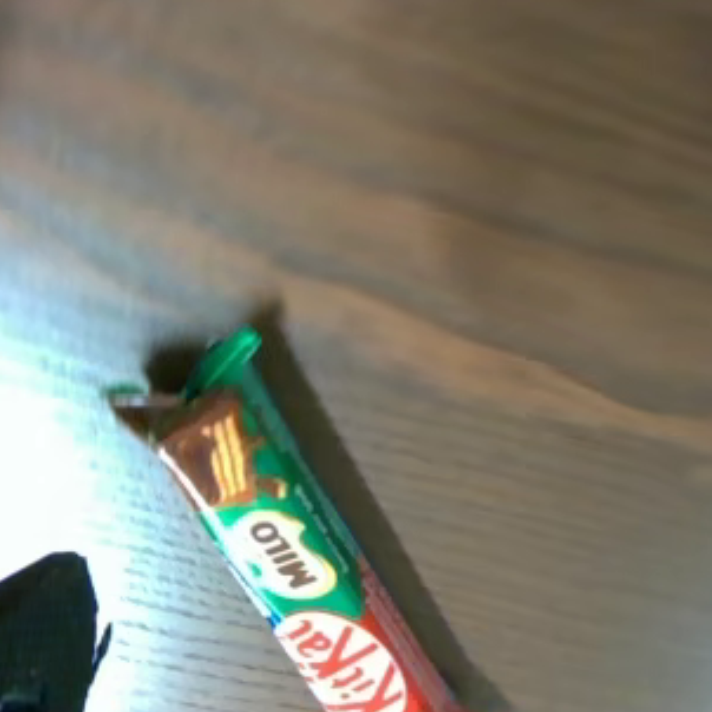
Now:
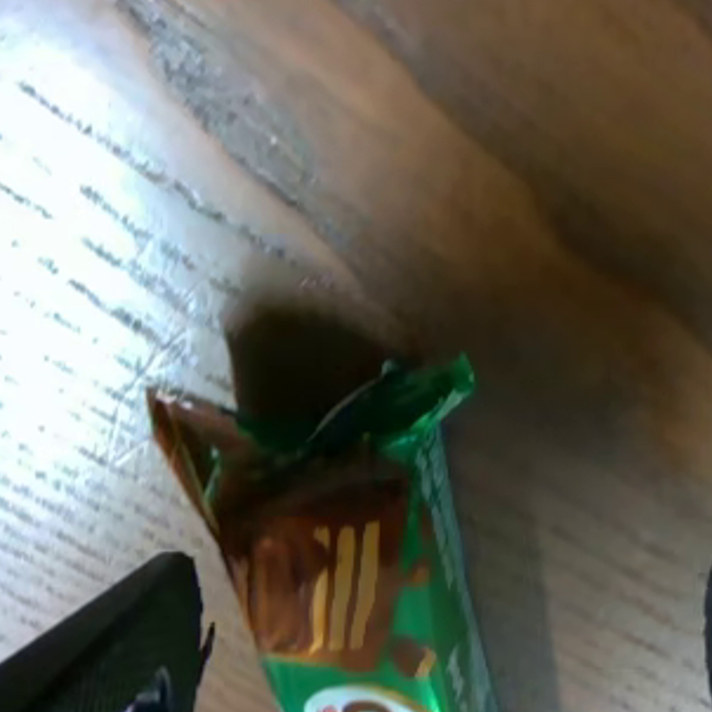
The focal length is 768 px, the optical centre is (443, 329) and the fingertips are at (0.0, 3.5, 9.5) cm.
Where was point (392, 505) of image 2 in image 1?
[236, 405]
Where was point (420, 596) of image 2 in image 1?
[265, 450]
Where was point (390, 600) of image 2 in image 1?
[249, 455]
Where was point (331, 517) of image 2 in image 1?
[208, 420]
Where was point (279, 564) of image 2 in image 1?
[191, 453]
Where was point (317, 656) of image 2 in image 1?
[226, 501]
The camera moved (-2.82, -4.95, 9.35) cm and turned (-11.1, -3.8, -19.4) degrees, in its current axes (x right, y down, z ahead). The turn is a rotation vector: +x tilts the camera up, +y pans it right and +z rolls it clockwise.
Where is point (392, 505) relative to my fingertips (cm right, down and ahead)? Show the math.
Same point in image 1: (236, 405)
Lens distortion: small
Without the rotation = (236, 405) rotated by (11.1, 3.8, 19.4) degrees = (299, 194)
Disparity in y = 194 - 505 = -311 px
Pixels from centre = 194 - 329 = -135 px
Depth = (focal length * move down - pixels from centre * move ahead) / disparity = (768 * (-4.95) - (-135) * 9.35) / (-311) = (-3801.6 - (-1262.25)) / (-311) = -2539.35 / (-311) = 8.2 cm
Right of the camera = (x - centre x) * depth / focal length = (392 - 443) * 8.2 / 768 = -0.5 cm
Down from the camera = (y - centre y) * depth / focal length = (505 - 329) * 8.2 / 768 = 1.9 cm
Offset = (right, down, depth) - fingertips = (-0.5, 1.9, 8.2) - (0.0, 3.5, 9.5) = (-0.5, -1.6, -1.3) cm
Is that point where the fingertips would close? no
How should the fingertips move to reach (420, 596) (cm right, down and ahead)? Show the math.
Same point in image 1: (265, 450)
Lens distortion: small
Without the rotation = (265, 450) rotated by (11.1, 3.8, 19.4) degrees = (313, 246)
Disparity in y = 246 - 596 = -350 px
Pixels from centre = 246 - 329 = -83 px
Depth = (focal length * move down - pixels from centre * move ahead) / disparity = (768 * (-4.95) - (-83) * 9.35) / (-350) = (-3801.6 - (-776.05)) / (-350) = -3025.55 / (-350) = 8.6 cm
Right of the camera = (x - centre x) * depth / focal length = (420 - 443) * 8.6 / 768 = -0.3 cm
Down from the camera = (y - centre y) * depth / focal length = (596 - 329) * 8.6 / 768 = 3.0 cm
Offset = (right, down, depth) - fingertips = (-0.3, 3.0, 8.6) - (0.0, 3.5, 9.5) = (-0.3, -0.5, -0.9) cm
Is that point where the fingertips would close? yes
